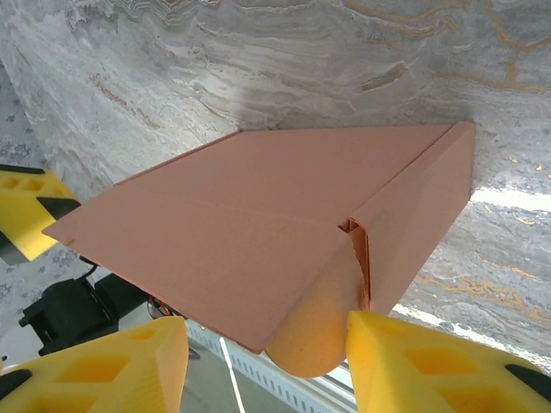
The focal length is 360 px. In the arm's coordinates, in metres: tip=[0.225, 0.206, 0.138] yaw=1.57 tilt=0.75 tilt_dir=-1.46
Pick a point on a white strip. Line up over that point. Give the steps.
White strip: pixel (499, 197)
Spot straight below the gripper: (439, 170)
Error right in the picture ≈ 0.028 m
Error up in the picture ≈ -0.005 m
Picture right, in the arm's axes = (cos(yaw), sin(yaw)) = (cos(1.57), sin(1.57)) = (0.001, 1.000)
Picture up, in the arm's axes = (-sin(yaw), cos(yaw)) = (-1.000, 0.001)
Move = error right × picture right + error up × picture up = 0.028 × (0.001, 1.000) + (-0.005) × (-1.000, 0.001) = (0.005, 0.028) m
New position = tip + move = (0.225, 0.206) + (0.005, 0.028) = (0.230, 0.234) m
Length of the move = √(0.005² + 0.028²) = 0.028 m
Lined up before the move (within 0.02 m)? 0.028 ≥ 0.02, so no
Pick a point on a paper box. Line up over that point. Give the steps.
Paper box: pixel (267, 234)
Spot straight below the gripper: (439, 170)
Error right in the picture ≈ -0.018 m
Error up in the picture ≈ 0.012 m (measured in the arm's xy plane; from this camera angle, the point appears below the landing spot)
Picture right, in the arm's axes = (cos(yaw), sin(yaw)) = (cos(1.57), sin(1.57)) = (0.001, 1.000)
Picture up, in the arm's axes = (-sin(yaw), cos(yaw)) = (-1.000, 0.001)
Move = error right × picture right + error up × picture up = -0.018 × (0.001, 1.000) + 0.012 × (-1.000, 0.001) = (-0.012, -0.018) m
New position = tip + move = (0.225, 0.206) + (-0.012, -0.018) = (0.213, 0.188) m
Length of the move = √((-0.012)² + (-0.018)²) = 0.022 m
Lined up before the move (within 0.02 m)? 0.022 ≥ 0.02, so no
